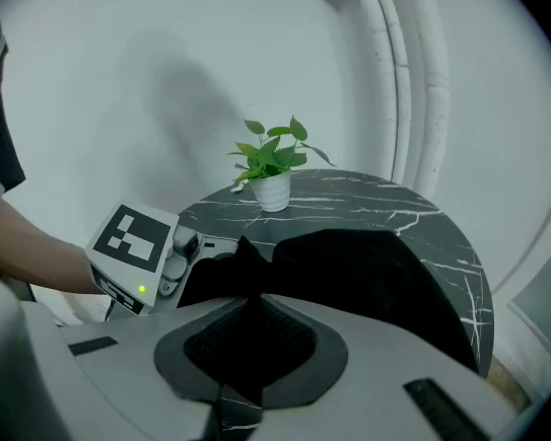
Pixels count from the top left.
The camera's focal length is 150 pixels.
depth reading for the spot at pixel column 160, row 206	20 in
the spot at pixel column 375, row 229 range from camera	11 in
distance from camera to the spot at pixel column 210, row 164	21 in
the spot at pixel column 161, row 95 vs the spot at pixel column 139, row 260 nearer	the spot at pixel column 139, row 260
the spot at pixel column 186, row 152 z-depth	19 in
